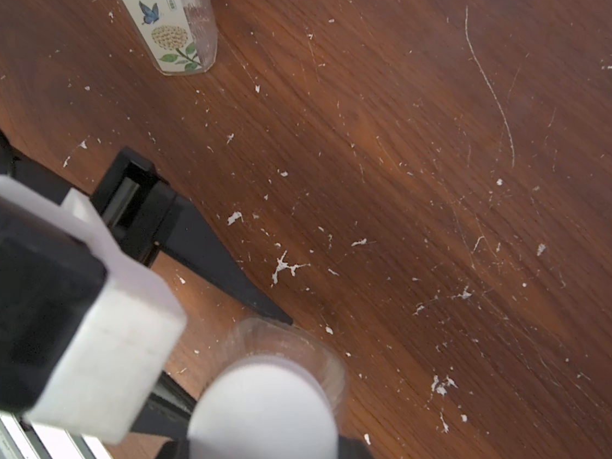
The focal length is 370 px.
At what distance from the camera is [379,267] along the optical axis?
0.316 m

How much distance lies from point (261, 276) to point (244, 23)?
231 mm

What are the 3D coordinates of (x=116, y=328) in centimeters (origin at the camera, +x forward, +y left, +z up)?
(6.8, 3.8, -1.9)

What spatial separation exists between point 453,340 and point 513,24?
0.898 ft

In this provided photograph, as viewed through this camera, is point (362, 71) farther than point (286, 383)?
Yes

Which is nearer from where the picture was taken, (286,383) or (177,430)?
(286,383)

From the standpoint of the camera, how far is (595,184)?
1.141 feet

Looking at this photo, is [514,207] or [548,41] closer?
[514,207]

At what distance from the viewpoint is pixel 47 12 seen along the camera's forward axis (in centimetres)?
34.8

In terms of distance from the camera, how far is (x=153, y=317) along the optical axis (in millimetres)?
73

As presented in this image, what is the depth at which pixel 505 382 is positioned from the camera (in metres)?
0.303

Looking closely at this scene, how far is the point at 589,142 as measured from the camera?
0.356 m

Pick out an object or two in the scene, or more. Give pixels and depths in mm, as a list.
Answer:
- labelled bottle [164,7]: 263 mm

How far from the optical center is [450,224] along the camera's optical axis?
32.9 cm

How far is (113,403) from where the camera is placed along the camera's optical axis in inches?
2.77

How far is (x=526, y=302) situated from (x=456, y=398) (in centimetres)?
9.1

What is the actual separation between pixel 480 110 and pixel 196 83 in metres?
0.254

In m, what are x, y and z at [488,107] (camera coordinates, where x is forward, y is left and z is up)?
(0.357, -0.154, 0.098)
